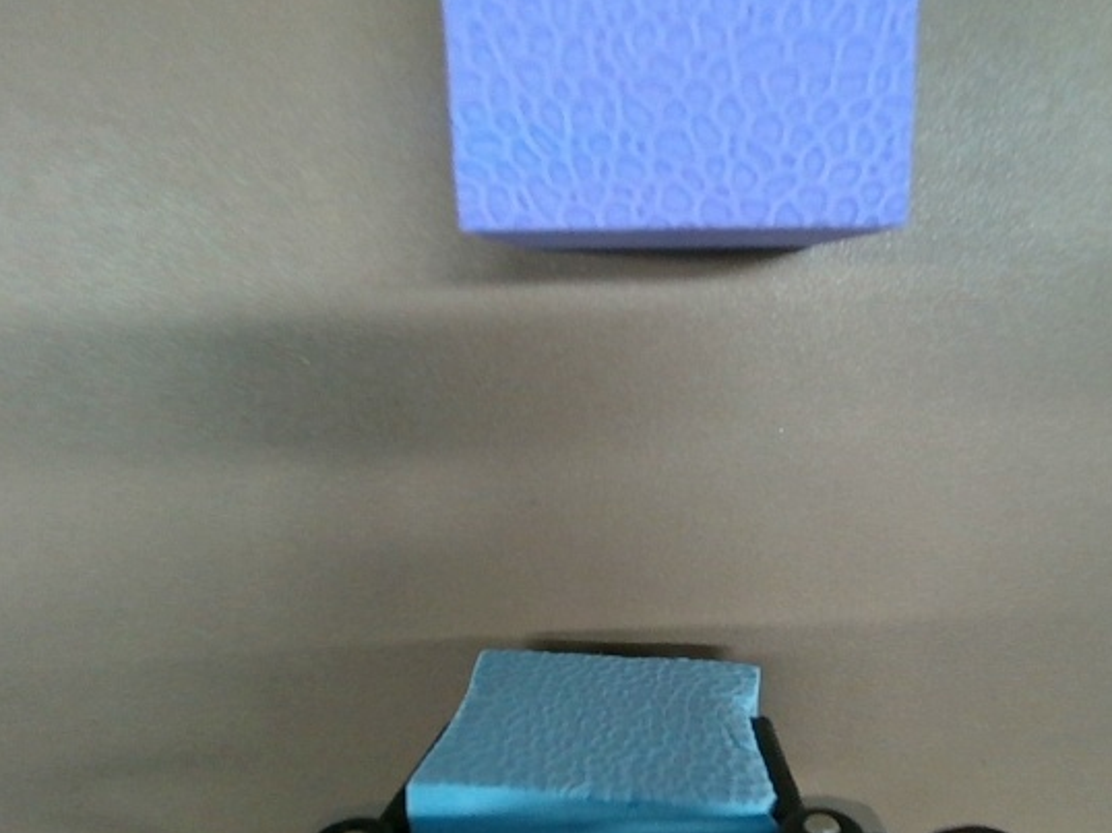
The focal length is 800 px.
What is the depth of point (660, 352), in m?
0.162
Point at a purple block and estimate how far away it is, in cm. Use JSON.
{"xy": [678, 104], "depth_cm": 9.8}
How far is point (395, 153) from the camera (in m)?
0.151
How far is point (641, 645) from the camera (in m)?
0.176
